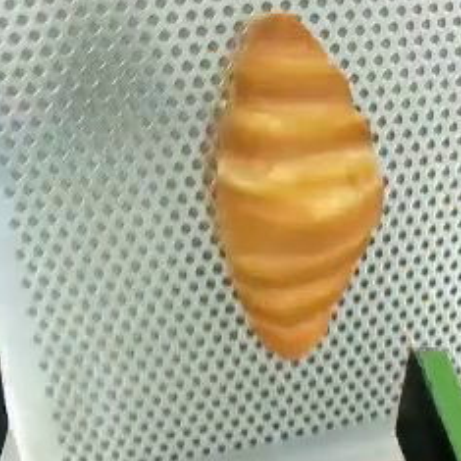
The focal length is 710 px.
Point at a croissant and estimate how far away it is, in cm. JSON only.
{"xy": [301, 187], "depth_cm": 26.5}
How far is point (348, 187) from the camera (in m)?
0.268
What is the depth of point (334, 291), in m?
0.287
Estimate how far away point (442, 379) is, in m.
0.116
